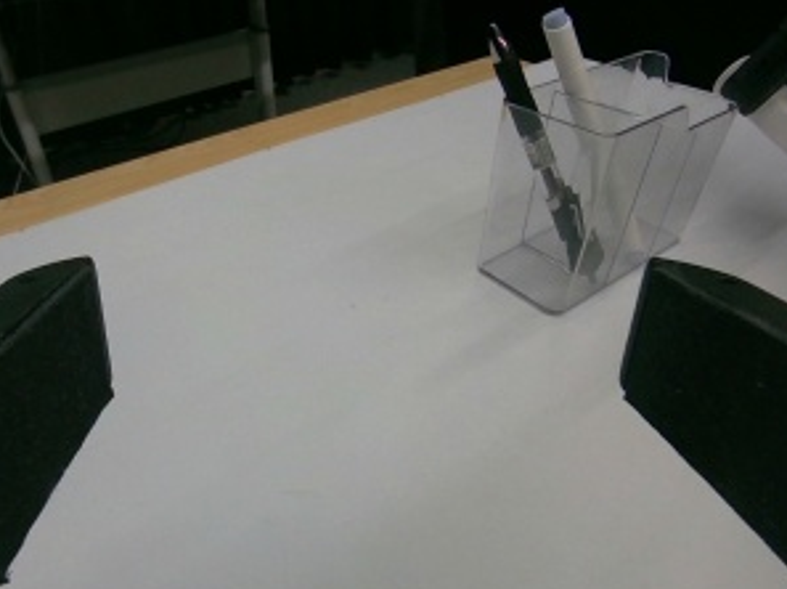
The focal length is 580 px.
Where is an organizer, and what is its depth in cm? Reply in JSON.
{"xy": [637, 136], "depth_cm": 25.3}
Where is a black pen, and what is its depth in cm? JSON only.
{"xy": [563, 202], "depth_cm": 27.7}
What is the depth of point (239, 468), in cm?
24.2
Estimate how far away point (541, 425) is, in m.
0.253
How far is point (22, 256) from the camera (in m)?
0.375
